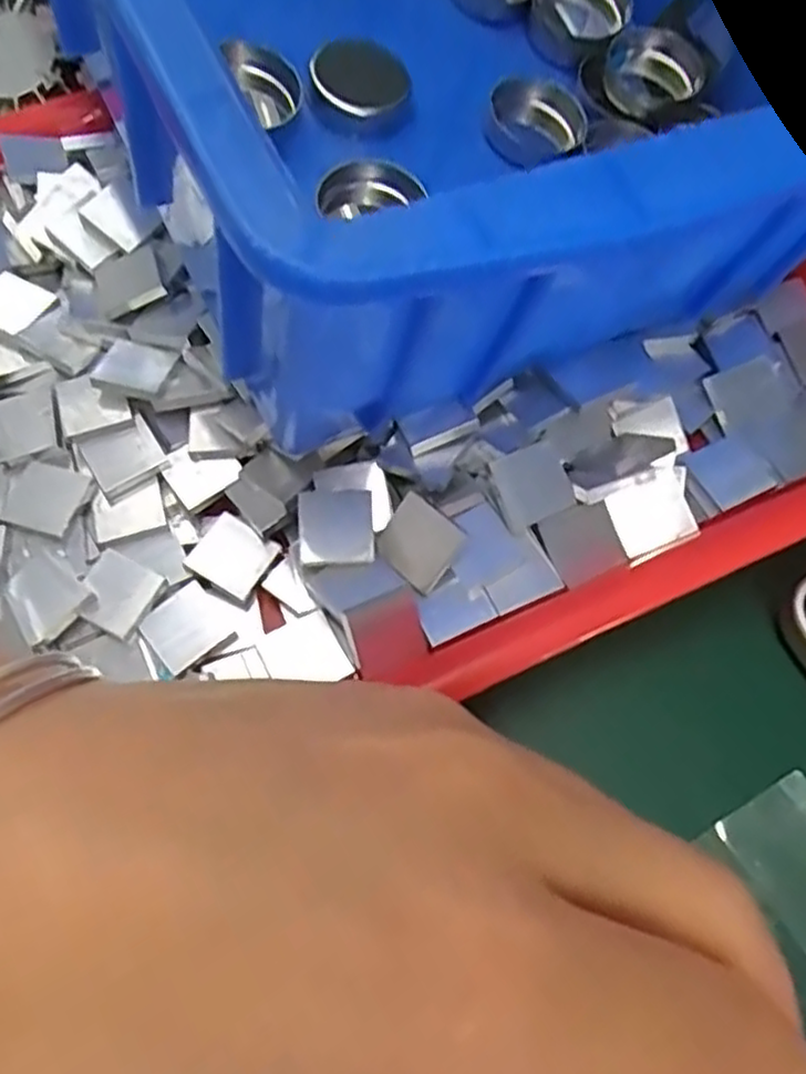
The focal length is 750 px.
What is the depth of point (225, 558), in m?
0.219
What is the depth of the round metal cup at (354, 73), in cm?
23.2
